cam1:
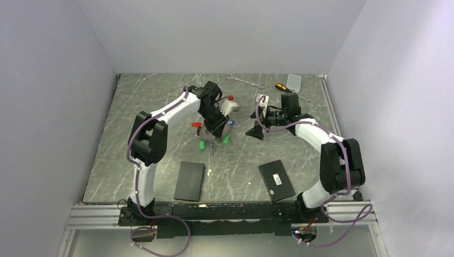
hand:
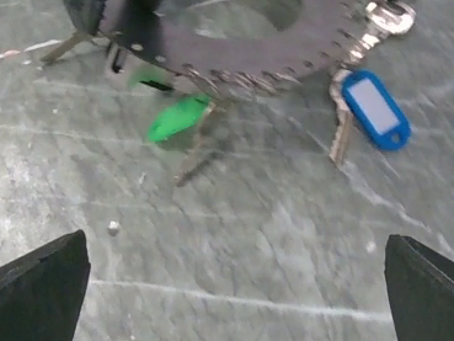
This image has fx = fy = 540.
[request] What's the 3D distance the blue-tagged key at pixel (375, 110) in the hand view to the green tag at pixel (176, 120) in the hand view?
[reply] about 4.1 inches
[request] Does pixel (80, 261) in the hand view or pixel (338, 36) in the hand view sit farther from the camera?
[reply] pixel (338, 36) in the hand view
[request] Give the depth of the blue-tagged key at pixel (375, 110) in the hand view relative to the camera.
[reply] about 10.9 inches
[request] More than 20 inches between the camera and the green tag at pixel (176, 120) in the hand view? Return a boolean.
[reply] false
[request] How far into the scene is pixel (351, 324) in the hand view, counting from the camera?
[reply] about 10.0 inches
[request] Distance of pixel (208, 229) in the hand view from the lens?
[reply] about 10.8 inches
